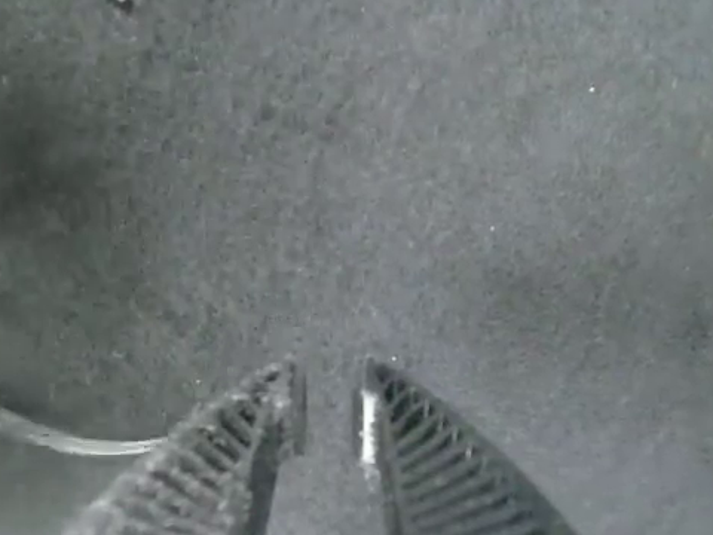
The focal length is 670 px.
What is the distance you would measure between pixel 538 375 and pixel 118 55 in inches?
5.59

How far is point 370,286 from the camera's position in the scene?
18.6 centimetres

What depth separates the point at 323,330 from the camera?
7.41 inches

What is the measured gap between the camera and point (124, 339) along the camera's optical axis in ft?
0.615

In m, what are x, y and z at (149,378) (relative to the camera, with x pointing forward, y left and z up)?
(0.190, 0.059, -0.031)

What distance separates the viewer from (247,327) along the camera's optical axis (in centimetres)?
18.8

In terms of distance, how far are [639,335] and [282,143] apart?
11.2 centimetres

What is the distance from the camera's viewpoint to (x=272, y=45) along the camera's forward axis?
6.88 inches

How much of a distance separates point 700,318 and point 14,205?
19.0 centimetres

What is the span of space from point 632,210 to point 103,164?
142 mm

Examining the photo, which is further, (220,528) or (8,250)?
(8,250)

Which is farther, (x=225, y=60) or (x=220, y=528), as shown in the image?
(x=225, y=60)

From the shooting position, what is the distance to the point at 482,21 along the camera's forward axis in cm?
17.5

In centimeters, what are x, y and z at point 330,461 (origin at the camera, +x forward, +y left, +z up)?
(19.5, 0.8, -5.7)

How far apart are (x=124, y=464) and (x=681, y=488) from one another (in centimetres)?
16.4

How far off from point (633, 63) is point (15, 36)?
6.21 inches

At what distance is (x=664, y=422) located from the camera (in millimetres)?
195

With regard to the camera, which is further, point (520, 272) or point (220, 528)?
point (520, 272)

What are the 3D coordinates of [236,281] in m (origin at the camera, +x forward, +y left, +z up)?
(0.185, 0.033, -0.004)

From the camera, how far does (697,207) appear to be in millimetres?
184

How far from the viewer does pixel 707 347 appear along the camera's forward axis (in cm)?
19.1
